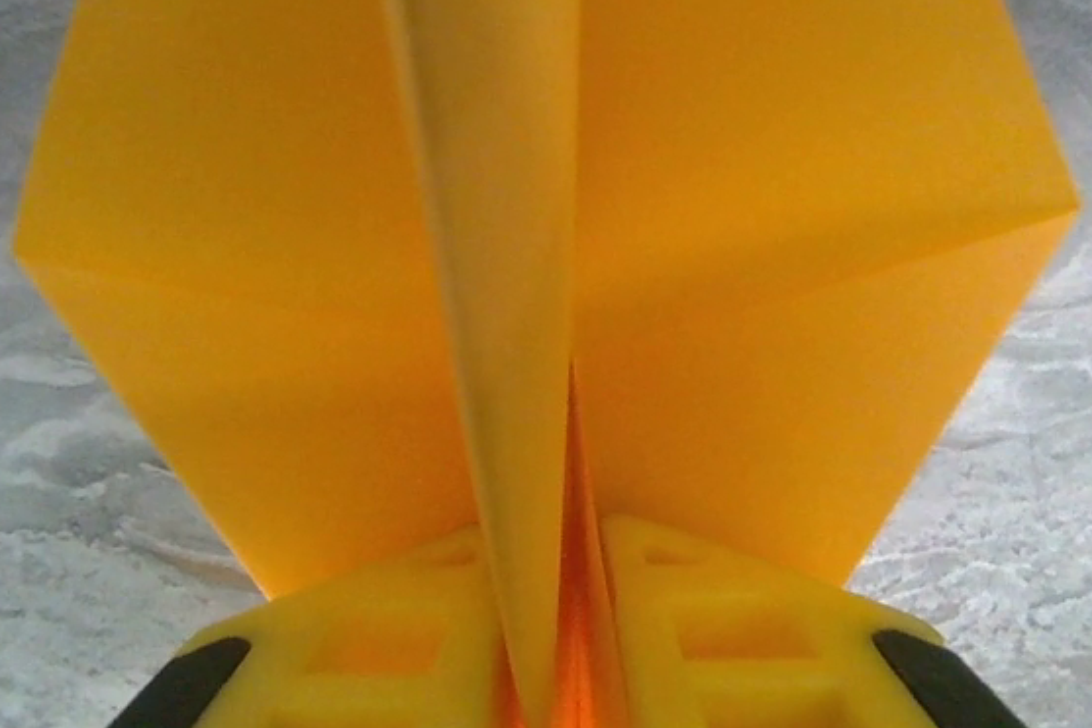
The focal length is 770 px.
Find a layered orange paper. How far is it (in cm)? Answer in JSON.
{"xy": [353, 267], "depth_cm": 7.3}
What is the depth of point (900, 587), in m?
0.11
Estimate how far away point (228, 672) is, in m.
0.06
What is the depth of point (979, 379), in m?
0.10
